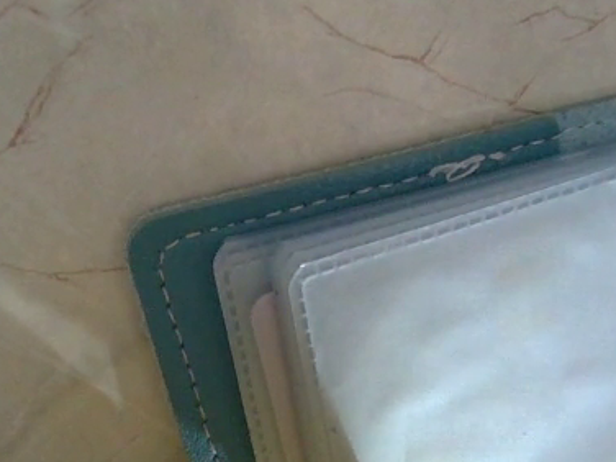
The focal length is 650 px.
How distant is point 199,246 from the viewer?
0.08 meters

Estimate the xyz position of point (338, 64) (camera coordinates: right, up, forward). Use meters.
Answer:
(0.004, 0.020, 0.079)

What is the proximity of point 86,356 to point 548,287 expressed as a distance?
2.37 inches

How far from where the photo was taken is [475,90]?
85 mm

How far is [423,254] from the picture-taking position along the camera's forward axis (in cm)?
7.7

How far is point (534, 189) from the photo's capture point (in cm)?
8.1

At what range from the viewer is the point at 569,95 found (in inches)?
3.53

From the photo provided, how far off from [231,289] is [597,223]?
0.05m

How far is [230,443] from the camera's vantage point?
85 mm

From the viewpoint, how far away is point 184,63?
0.243 feet

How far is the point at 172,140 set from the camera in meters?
0.08

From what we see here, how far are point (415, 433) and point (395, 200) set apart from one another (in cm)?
3.1

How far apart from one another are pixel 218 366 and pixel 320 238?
0.02 meters

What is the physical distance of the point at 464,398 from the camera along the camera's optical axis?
85mm

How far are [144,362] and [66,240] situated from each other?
19mm

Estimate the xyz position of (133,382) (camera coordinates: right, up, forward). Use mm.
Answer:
(-23, -20, 84)

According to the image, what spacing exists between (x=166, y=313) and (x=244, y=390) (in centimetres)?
1.4

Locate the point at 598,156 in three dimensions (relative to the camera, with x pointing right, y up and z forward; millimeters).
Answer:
(37, 9, 86)
